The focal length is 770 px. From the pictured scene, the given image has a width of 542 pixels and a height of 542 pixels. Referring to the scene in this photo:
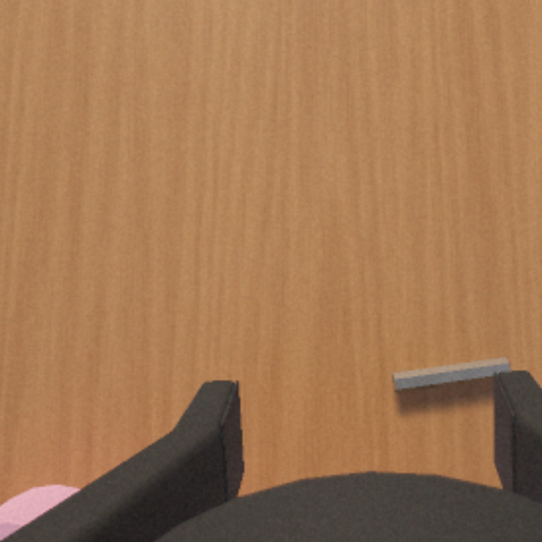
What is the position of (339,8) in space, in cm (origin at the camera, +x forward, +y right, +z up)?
(21.8, 2.0, 7.7)

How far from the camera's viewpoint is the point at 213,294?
0.218 metres

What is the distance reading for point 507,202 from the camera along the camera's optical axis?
0.702 feet

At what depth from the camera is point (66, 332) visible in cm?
22.0

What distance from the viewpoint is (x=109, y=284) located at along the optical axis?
0.722ft

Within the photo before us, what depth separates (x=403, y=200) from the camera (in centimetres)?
21.6

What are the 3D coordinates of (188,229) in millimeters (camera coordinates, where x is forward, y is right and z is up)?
(219, -23, 12)

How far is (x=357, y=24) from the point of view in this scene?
21.8 cm

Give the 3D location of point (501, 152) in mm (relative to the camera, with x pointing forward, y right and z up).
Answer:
(214, 67, 34)

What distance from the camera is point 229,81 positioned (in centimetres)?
21.9

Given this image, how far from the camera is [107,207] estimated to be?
0.723 feet

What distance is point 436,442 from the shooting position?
0.702 ft
